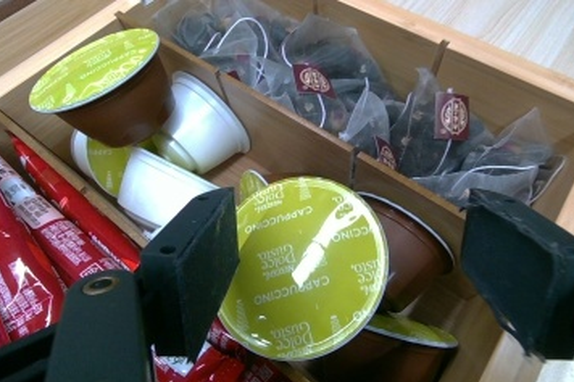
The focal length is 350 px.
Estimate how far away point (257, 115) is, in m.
0.154
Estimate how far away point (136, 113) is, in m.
0.136
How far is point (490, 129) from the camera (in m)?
0.165
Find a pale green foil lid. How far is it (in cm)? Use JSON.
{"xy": [91, 71], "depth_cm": 13.0}
